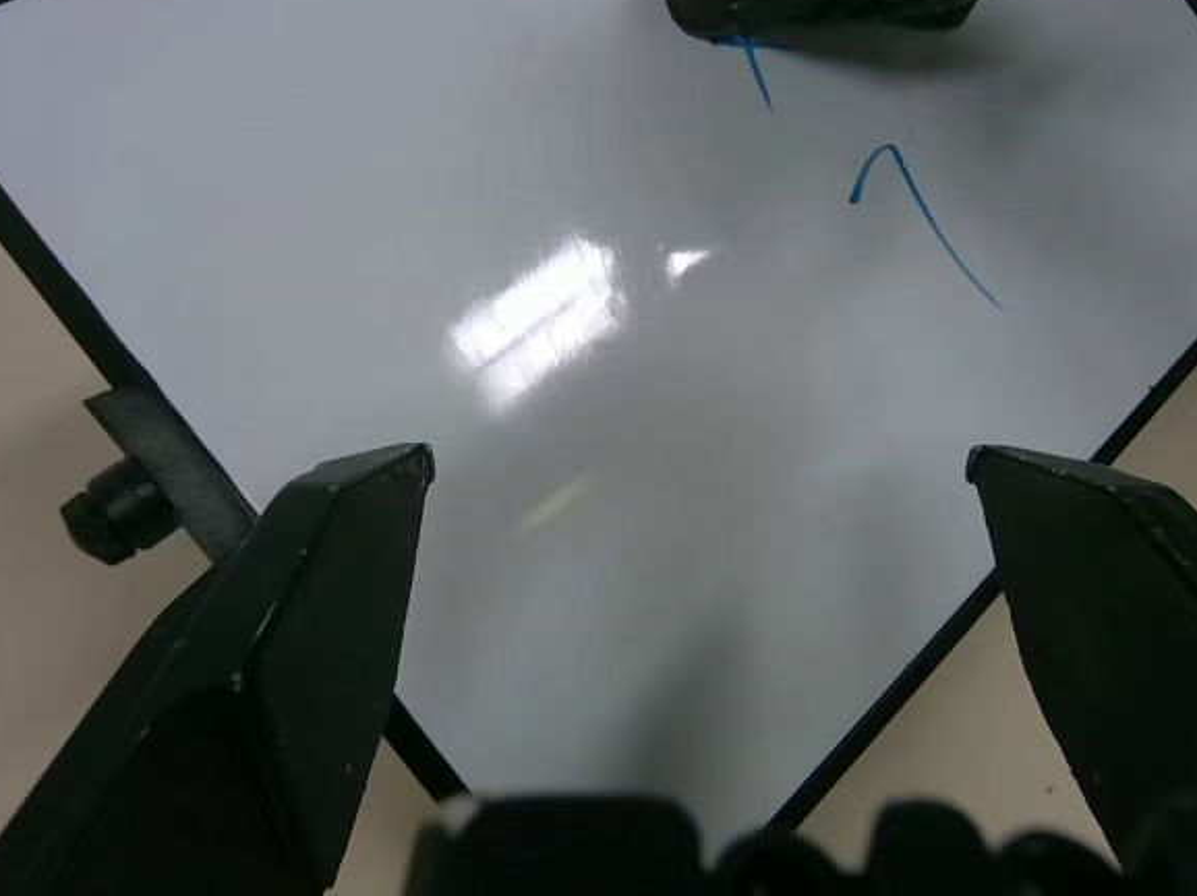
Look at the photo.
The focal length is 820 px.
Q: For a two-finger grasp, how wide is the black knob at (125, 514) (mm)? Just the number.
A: 13
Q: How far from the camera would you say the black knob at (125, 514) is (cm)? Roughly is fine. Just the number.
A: 11
